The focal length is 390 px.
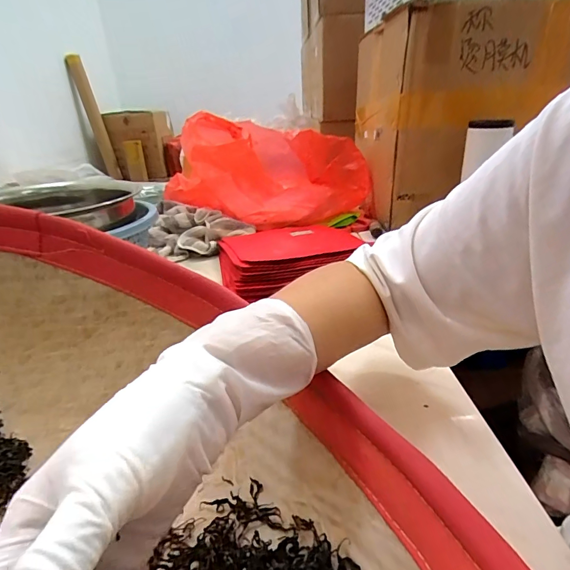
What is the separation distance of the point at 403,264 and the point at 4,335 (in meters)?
0.371

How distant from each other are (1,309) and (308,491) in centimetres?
33.0

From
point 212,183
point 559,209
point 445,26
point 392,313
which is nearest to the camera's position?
point 559,209

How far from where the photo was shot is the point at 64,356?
0.370 metres

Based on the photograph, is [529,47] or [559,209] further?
[529,47]

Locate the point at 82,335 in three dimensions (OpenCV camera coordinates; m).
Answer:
(-0.194, 0.049, 0.374)

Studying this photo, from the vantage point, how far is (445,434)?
0.327 m

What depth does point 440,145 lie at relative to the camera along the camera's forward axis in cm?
72.5

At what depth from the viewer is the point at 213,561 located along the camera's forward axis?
23.8 centimetres

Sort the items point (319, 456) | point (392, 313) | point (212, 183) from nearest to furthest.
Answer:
point (319, 456)
point (392, 313)
point (212, 183)

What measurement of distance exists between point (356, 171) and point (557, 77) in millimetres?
406

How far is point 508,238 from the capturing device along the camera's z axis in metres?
0.246

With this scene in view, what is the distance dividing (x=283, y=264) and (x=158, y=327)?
251 millimetres

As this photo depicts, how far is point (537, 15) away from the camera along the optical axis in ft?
2.084

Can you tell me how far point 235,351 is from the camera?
0.667ft

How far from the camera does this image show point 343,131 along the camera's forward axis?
4.051 feet

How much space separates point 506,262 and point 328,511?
0.654ft

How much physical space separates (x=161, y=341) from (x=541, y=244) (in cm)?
31.2

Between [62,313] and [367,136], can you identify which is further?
[367,136]

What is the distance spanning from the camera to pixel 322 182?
954 millimetres

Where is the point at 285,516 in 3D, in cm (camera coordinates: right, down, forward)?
(0.0, 15.6, 26.3)

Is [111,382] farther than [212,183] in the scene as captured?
No

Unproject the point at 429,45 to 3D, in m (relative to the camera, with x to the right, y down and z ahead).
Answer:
(0.241, -0.399, 0.650)
